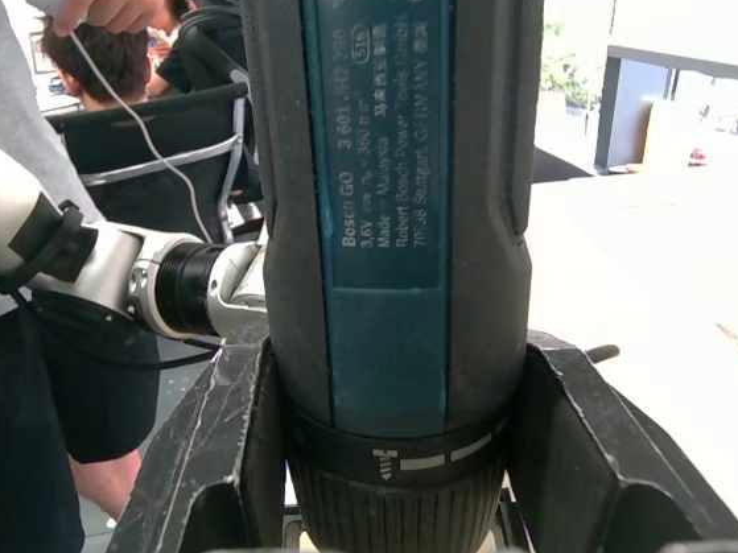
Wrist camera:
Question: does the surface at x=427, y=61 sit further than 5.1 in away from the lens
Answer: no

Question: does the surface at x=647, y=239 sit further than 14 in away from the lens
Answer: yes

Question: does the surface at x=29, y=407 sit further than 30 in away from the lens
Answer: no

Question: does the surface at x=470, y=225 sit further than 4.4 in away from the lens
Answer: no

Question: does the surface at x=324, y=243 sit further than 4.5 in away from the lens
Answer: no

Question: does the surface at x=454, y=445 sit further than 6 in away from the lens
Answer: no

